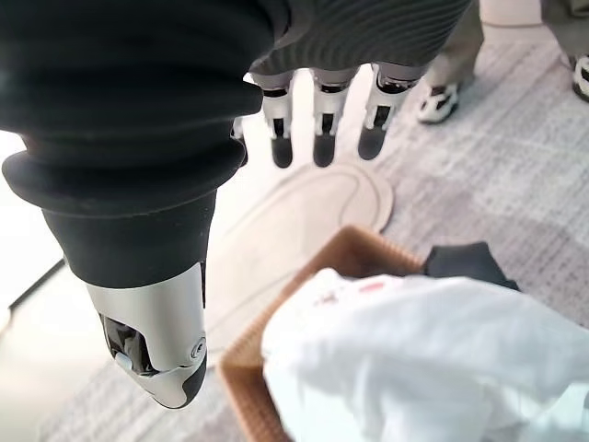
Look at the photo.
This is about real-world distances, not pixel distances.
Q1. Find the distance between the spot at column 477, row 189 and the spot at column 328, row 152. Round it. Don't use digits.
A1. fifty-nine centimetres

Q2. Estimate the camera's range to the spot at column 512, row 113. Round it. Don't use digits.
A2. sixty-seven centimetres

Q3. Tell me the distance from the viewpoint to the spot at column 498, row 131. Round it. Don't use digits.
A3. sixty-six centimetres

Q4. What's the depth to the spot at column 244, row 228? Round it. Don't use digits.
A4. ninety-seven centimetres

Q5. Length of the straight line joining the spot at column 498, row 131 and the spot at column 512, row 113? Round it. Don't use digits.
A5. six centimetres

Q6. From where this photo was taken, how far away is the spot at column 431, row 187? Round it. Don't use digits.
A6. sixty-seven centimetres

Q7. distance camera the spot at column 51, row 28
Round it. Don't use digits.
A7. four centimetres

